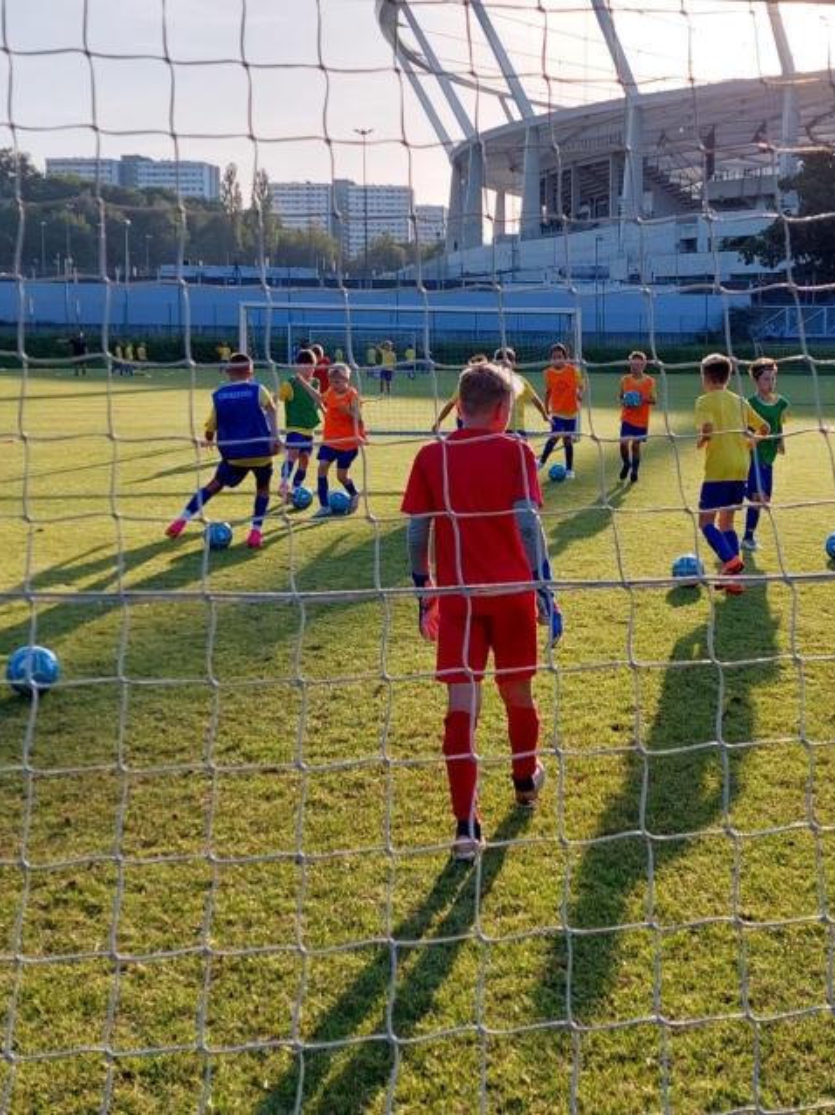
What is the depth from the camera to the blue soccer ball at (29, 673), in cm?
537.3
